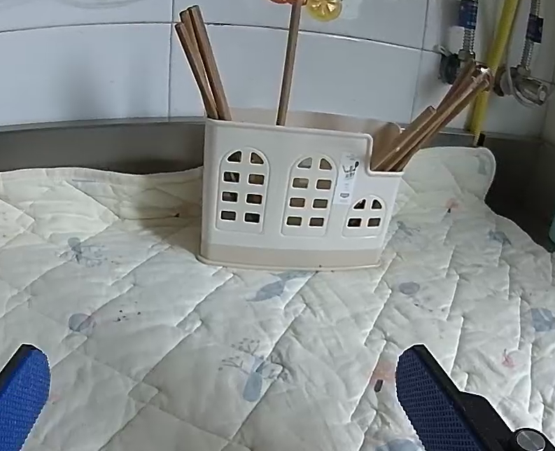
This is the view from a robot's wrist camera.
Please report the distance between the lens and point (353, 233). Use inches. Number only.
16.6
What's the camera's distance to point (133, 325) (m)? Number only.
0.318
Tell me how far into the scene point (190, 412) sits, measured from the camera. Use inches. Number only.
10.0
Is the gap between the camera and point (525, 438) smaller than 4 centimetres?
No
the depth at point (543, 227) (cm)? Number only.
62.2
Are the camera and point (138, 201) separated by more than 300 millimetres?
Yes
